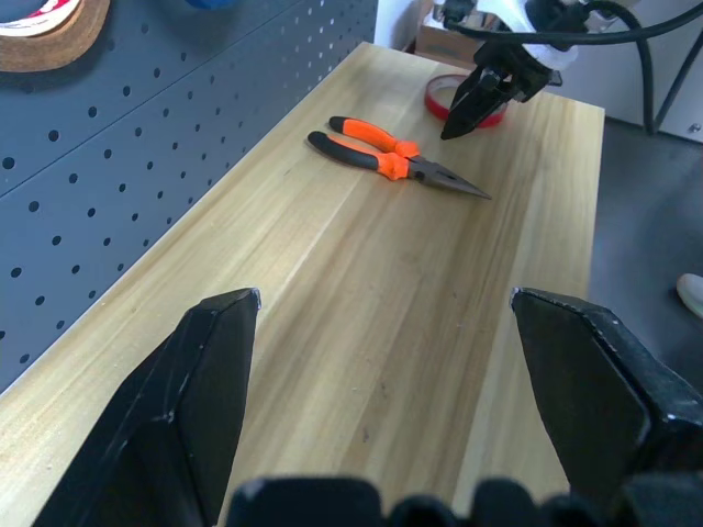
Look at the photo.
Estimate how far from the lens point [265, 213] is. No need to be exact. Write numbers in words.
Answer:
Thirty-four centimetres.
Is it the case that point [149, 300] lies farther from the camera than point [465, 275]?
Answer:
Nope.
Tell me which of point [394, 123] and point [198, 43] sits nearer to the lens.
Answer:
Point [198, 43].
